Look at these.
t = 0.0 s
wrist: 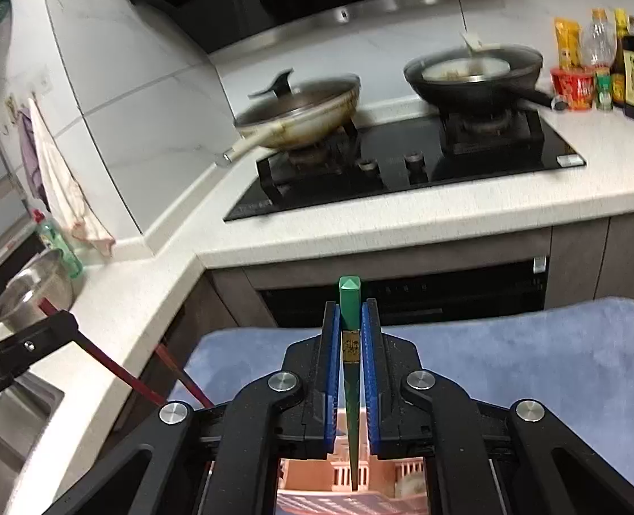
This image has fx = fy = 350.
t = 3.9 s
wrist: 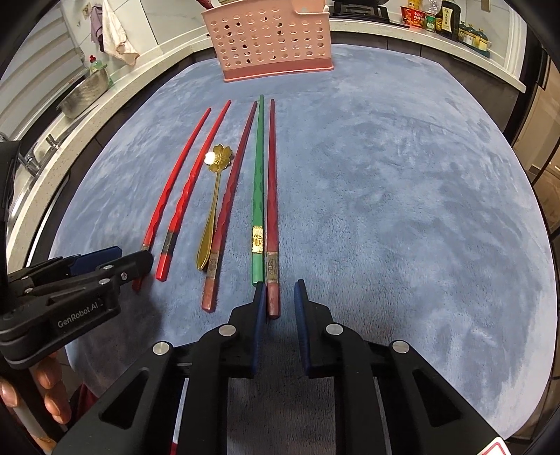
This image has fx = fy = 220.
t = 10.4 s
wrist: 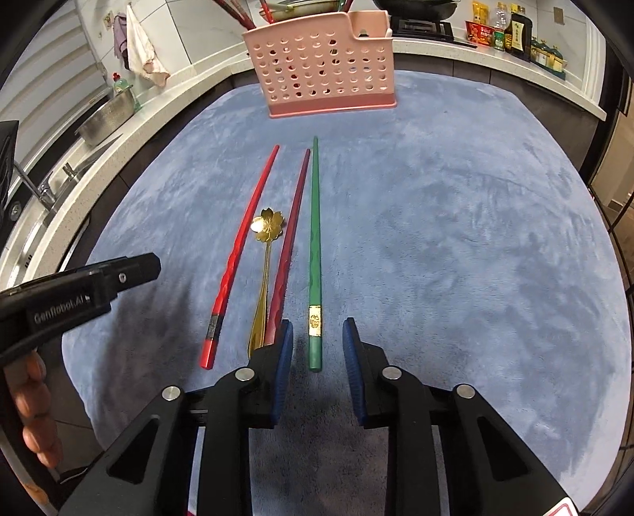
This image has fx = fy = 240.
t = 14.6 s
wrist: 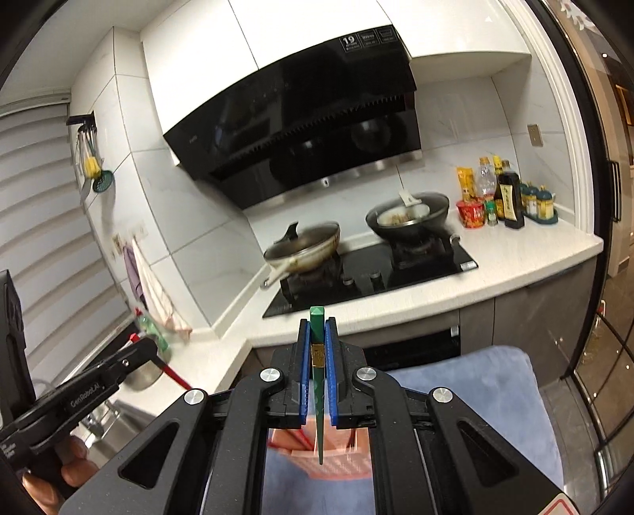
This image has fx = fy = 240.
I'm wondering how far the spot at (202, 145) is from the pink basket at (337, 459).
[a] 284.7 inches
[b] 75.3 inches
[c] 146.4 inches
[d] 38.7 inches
d
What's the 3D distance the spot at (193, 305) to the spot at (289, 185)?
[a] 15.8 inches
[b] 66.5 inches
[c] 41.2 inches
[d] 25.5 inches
d
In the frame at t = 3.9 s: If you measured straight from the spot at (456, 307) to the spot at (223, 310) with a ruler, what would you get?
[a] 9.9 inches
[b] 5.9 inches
b
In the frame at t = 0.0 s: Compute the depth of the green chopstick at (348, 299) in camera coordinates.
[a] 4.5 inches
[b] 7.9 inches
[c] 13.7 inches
a
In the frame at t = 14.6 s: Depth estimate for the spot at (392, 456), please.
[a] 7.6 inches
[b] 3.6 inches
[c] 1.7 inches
c
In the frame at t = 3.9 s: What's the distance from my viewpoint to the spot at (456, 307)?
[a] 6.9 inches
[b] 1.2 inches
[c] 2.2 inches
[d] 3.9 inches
d
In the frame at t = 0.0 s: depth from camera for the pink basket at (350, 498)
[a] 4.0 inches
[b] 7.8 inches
b
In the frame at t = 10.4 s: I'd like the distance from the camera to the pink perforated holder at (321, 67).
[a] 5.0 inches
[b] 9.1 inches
b
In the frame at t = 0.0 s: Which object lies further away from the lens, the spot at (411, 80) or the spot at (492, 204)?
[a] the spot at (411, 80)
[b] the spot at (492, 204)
a
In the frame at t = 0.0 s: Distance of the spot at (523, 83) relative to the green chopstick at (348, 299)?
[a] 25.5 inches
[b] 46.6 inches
a
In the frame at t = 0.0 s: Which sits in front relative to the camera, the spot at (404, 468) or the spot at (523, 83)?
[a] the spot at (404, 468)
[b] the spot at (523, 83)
a
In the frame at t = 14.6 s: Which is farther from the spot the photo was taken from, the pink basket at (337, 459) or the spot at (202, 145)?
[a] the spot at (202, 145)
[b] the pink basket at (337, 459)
a
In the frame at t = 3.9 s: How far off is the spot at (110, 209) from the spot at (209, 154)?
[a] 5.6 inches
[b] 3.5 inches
a
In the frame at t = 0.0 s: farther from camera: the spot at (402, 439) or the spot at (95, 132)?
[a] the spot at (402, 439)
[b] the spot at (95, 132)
b
